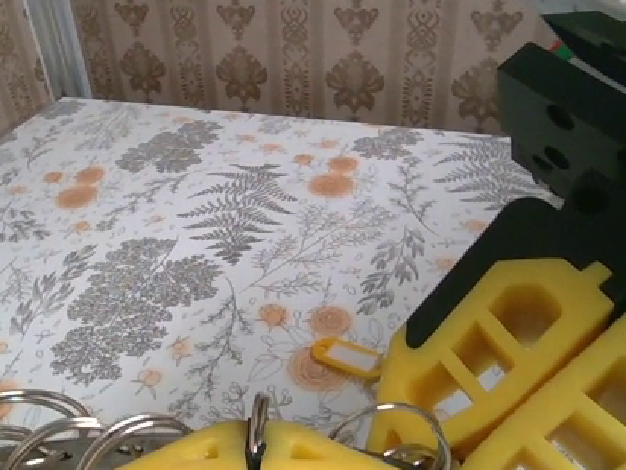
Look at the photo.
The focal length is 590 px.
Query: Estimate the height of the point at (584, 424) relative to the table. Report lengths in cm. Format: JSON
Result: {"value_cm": 19.0}
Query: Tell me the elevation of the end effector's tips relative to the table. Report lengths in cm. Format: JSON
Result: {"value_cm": 19.8}
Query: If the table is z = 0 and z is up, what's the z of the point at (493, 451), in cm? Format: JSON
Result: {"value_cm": 18.1}
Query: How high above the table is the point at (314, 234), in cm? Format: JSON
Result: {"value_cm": 0.0}
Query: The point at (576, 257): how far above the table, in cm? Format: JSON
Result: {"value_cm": 20.9}
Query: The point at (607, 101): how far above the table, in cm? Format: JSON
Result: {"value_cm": 23.2}
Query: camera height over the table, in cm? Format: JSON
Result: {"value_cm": 28.0}
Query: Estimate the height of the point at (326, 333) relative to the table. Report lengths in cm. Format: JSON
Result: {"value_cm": 0.0}
